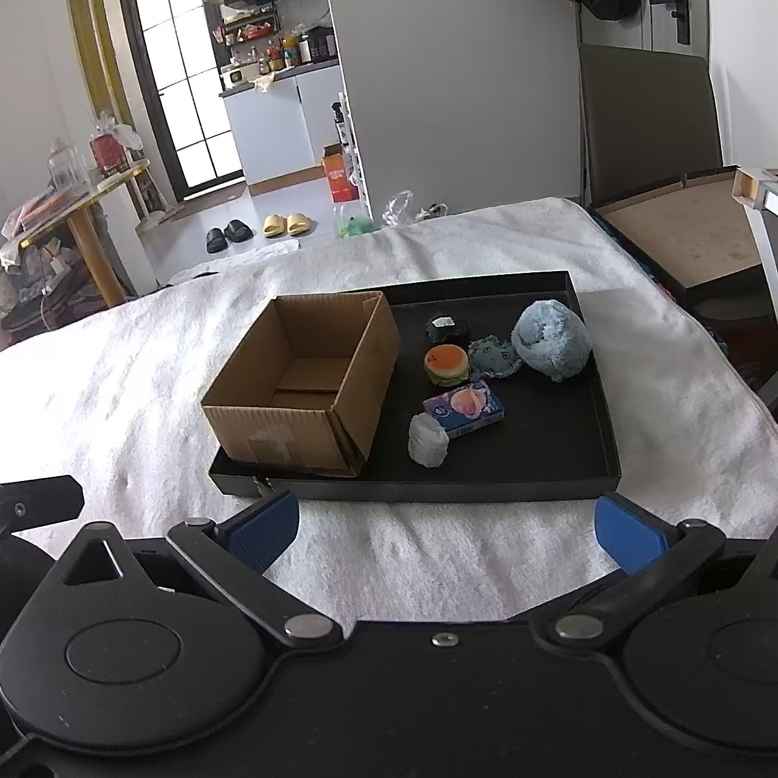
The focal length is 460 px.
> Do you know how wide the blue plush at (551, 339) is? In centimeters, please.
I'd put it at 8.9 centimeters.
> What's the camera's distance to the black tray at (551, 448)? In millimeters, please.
Its depth is about 453 millimeters.
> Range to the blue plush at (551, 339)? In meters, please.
Roughly 0.487 meters.
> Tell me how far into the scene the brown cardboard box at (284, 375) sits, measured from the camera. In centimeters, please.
56.3 centimeters, roughly.
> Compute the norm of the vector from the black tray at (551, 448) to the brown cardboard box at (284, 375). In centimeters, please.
34.0 centimeters
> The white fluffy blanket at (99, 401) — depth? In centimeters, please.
62.8 centimeters from the camera.
